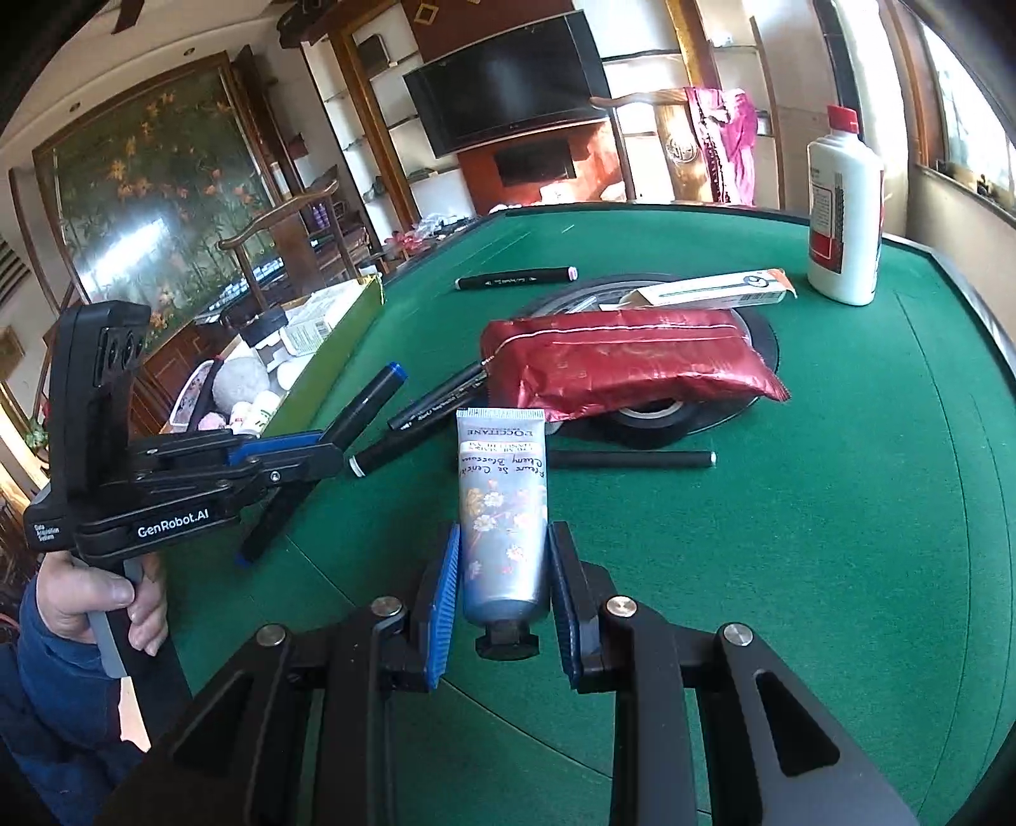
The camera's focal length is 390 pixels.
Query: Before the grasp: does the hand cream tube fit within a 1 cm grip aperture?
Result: No.
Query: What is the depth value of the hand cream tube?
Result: 11.9 cm.
